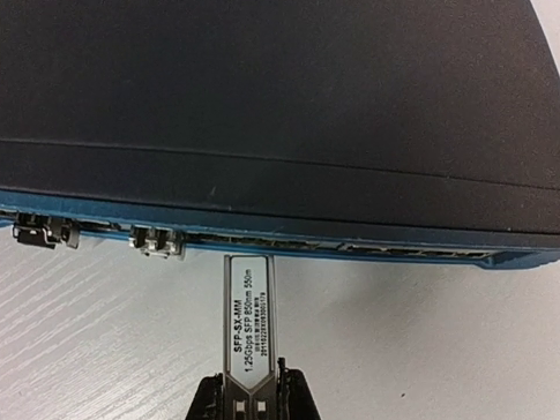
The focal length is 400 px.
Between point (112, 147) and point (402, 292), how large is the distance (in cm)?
11.3

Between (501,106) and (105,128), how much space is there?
0.430 feet

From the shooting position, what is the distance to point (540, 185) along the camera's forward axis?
0.115m

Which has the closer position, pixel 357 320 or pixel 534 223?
pixel 534 223

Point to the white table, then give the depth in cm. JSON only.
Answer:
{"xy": [29, 375], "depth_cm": 12.0}

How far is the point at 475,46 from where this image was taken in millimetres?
130

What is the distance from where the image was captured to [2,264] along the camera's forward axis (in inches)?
5.16

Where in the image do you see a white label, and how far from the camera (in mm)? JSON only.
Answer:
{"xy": [248, 317], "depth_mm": 94}

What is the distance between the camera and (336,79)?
4.65 inches

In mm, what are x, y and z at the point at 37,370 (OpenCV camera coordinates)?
(-90, 62, 121)

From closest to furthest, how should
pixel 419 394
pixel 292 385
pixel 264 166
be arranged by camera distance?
pixel 292 385 < pixel 264 166 < pixel 419 394

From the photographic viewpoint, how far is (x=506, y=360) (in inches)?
5.51

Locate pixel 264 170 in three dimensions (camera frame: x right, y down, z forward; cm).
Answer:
(-0.4, -1.1, 10.7)

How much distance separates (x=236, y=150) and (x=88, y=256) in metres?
0.074

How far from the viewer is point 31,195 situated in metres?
0.098

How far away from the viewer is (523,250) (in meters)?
0.111

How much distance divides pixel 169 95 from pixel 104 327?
0.085 metres

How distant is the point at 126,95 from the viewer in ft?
0.360

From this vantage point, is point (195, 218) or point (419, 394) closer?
point (195, 218)
